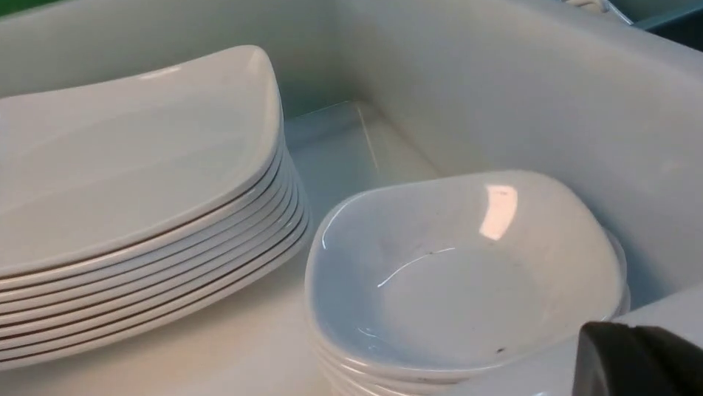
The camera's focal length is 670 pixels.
Does the point at (573, 168) or the point at (307, 239) sit farther from the camera? The point at (307, 239)
Please compute the straight-line distance between the point at (573, 168) and the point at (348, 212). I need it in centimeters. 10.6 cm
Is the point at (157, 366) located more distant from the camera compared to the point at (563, 103)? Yes
How much farther off is the point at (86, 79) than the point at (348, 212)? I need it in centimeters. 23.7 cm
Distance of the point at (32, 69) from the lens? I need it in centimeters. 53.2 cm
If I drew a straight line from the point at (563, 103) to the point at (307, 239), how long would it be? I need it in centimeters. 17.4 cm
Not the pixel distance, the real one: how far is the point at (157, 366) from the point at (86, 79)? I need it in centimeters. 27.8 cm
